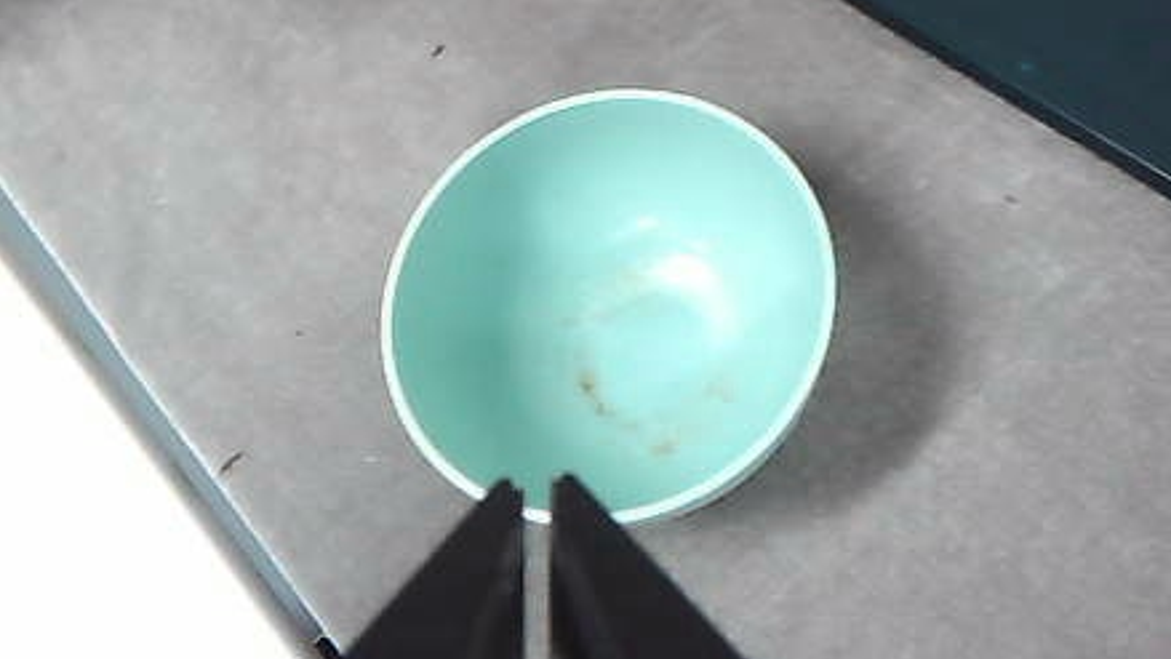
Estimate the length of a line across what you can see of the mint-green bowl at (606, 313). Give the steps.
Physical size ~ 11.9 cm
Opposite edges: (385, 306), (833, 306)
Size in pixels = 833 - 385 = 448 px
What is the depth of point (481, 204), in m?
0.349
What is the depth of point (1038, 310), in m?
0.325
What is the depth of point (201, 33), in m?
0.464
